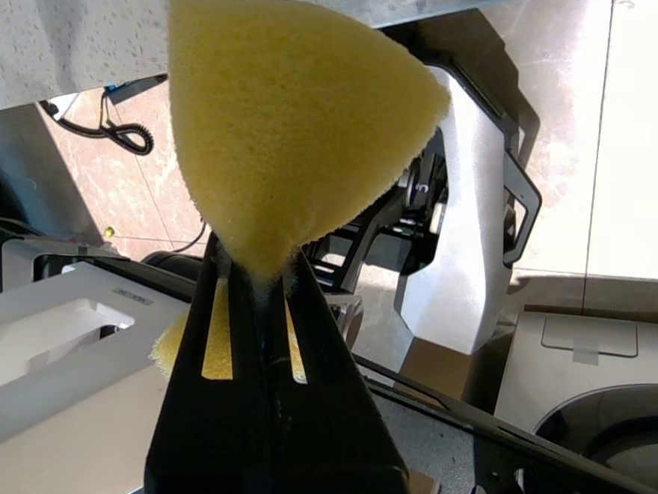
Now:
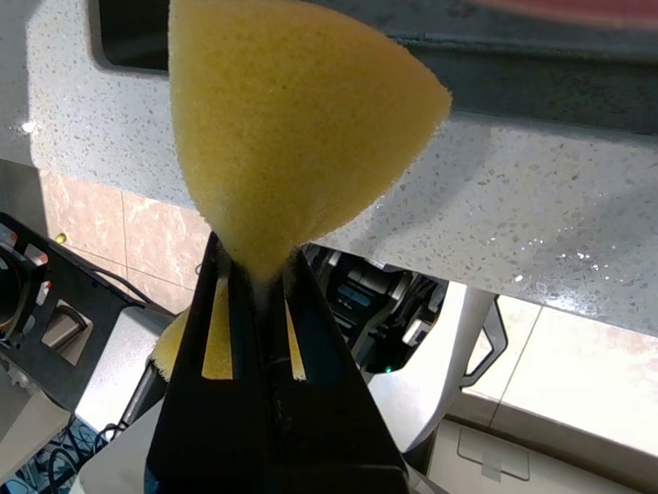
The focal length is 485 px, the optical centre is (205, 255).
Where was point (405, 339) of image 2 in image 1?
[432, 228]
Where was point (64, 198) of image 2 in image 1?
[99, 193]
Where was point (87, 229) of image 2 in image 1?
[126, 216]
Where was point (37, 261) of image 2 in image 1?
out of view
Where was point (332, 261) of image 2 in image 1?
hidden
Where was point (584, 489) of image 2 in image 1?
out of view
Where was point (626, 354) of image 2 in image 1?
out of view
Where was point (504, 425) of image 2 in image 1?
[600, 301]
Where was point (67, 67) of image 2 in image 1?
out of view
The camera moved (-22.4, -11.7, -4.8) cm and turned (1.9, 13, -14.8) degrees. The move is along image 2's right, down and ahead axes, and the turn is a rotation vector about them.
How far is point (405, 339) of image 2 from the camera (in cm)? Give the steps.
Match in image 1: (432, 228)
Lens distortion: small
Without the rotation = (432, 228) rotated by (-1.9, -13, 14.8) degrees = (307, 286)
Disparity in x = 307 - 405 = -98 px
Pixels from centre = 307 - 205 = 102 px
Depth = (focal length · move right - pixels from centre · move ahead) / disparity = (485 · (-22.4) - 102 · (-4.8)) / (-98) = (-10864 - (-489.6)) / (-98) = -10374.4 / (-98) = 105.9 cm
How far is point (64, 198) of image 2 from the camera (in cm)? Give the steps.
Match in image 1: (99, 193)
Lens distortion: small
Without the rotation = (99, 193) rotated by (-1.9, -13, 14.8) degrees = (-3, 164)
Disparity in x = -3 - 64 = -67 px
Pixels from centre = -3 - 205 = -208 px
Depth = (focal length · move right - pixels from centre · move ahead) / disparity = (485 · (-22.4) - (-208) · (-4.8)) / (-67) = (-10864 - 998.4) / (-67) = -11862.4 / (-67) = 177.1 cm
